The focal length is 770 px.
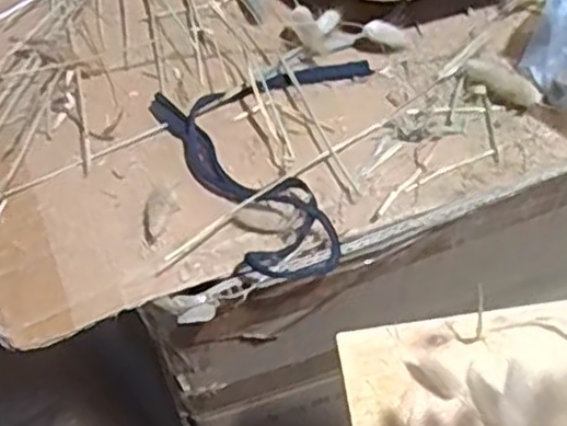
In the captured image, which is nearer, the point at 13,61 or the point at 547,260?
the point at 13,61

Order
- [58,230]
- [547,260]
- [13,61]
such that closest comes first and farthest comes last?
[58,230], [13,61], [547,260]

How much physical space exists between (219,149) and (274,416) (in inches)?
10.25

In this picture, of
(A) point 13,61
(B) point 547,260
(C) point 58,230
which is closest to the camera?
(C) point 58,230

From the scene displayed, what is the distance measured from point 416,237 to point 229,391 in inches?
7.63

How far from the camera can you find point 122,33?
1.699ft

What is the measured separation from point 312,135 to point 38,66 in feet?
0.580

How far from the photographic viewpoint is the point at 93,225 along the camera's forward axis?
1.469 feet

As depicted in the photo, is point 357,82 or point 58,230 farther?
point 357,82

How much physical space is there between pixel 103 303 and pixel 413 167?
20.4 centimetres

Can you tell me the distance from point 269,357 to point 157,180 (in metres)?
0.153

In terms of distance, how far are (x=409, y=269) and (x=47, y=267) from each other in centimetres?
22.3

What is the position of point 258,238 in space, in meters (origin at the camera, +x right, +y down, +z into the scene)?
(-0.015, 0.015, 0.449)

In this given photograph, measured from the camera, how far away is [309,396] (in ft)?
2.029

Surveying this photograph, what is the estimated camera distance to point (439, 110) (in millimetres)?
497

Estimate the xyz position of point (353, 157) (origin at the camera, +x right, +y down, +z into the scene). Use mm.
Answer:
(43, -34, 481)

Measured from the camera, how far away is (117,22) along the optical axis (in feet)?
1.717

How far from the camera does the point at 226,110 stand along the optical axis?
19.52 inches

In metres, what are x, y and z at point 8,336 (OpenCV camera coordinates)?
(-0.152, 0.068, 0.415)

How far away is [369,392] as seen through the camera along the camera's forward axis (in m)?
0.413

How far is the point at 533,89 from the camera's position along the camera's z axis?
0.487 m

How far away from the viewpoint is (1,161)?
467 millimetres

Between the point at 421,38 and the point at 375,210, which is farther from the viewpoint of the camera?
the point at 421,38
